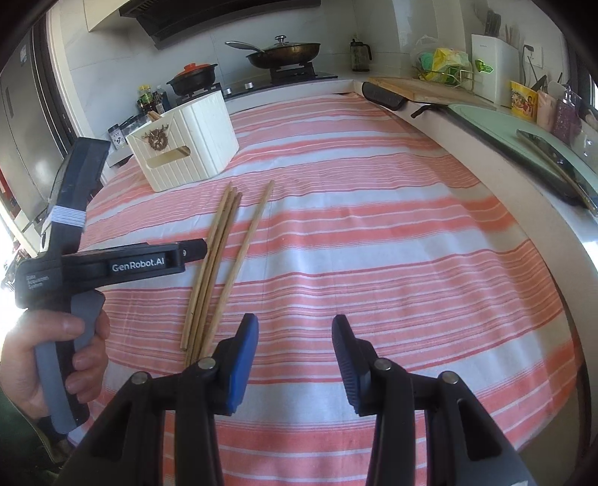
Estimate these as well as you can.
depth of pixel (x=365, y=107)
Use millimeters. 500
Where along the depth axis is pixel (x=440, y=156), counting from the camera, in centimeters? 28.3
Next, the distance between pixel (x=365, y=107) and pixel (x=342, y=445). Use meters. 0.630
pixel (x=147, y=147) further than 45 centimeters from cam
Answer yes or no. No.
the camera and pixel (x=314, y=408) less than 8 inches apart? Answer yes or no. Yes.
